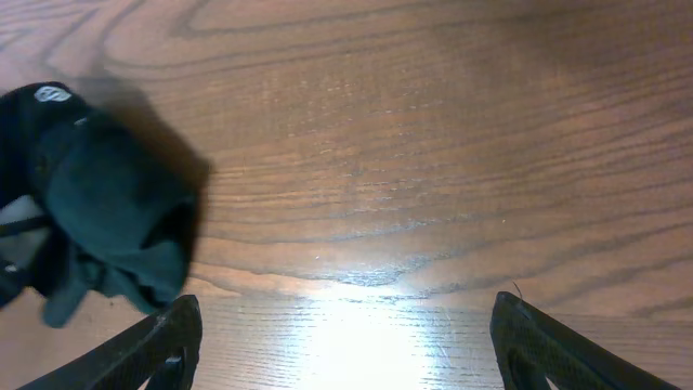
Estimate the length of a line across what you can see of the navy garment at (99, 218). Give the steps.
Actual size ~ 19.0 cm
Opposite edges: (82, 98), (111, 294)
Apparent size = sqrt((111 - 82)**2 + (294 - 98)**2) = 198 px
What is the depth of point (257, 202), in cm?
30.0
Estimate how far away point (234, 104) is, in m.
0.30
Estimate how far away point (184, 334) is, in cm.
8.7
